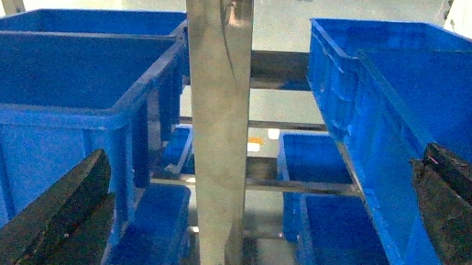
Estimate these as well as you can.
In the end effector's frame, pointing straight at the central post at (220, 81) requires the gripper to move down.
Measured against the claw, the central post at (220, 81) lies left.
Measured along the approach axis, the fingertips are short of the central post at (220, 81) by 117 millimeters.
